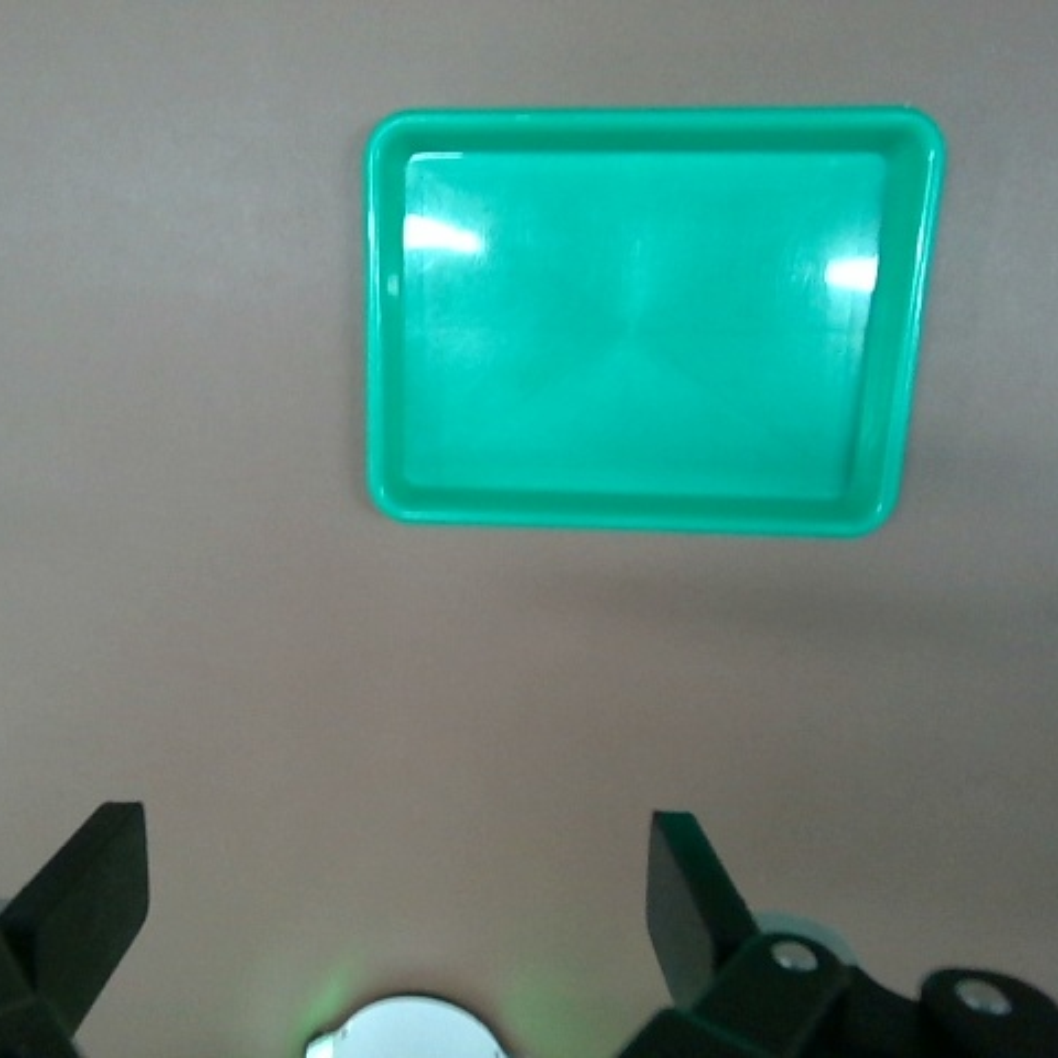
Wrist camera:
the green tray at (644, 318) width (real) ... 0.336m.
